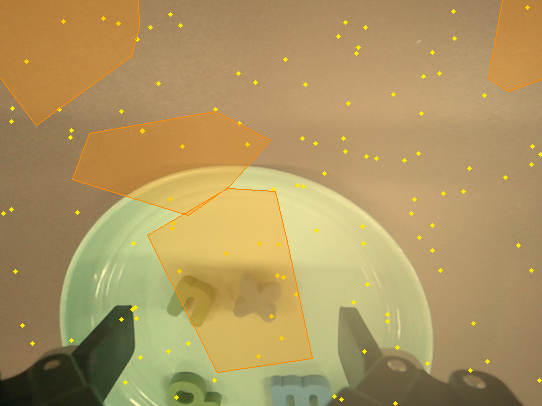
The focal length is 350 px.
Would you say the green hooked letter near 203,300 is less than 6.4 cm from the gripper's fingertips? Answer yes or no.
yes
